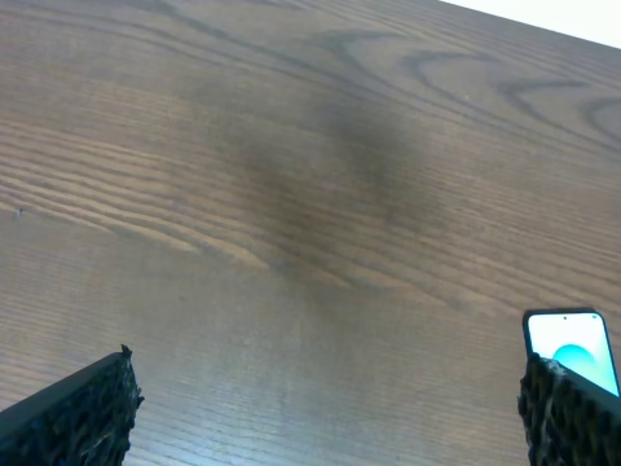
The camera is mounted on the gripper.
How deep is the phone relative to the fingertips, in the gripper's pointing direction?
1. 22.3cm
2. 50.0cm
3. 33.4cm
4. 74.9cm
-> 1
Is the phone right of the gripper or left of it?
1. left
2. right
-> 2
